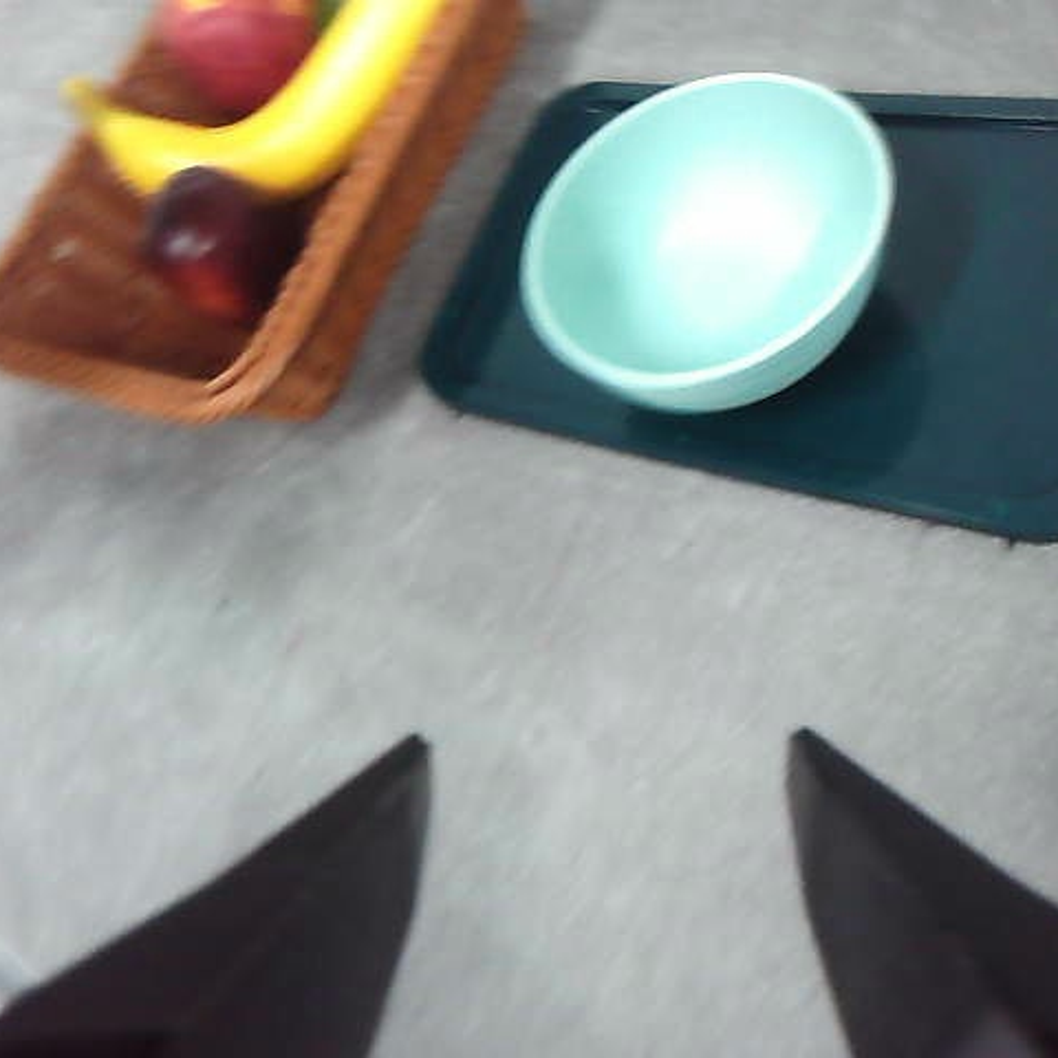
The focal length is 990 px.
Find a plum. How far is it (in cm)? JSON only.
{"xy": [212, 241], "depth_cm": 39.9}
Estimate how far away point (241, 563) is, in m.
0.414
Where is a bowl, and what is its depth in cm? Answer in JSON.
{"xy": [710, 232], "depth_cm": 37.4}
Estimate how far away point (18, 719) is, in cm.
42.6
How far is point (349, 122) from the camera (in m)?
0.435
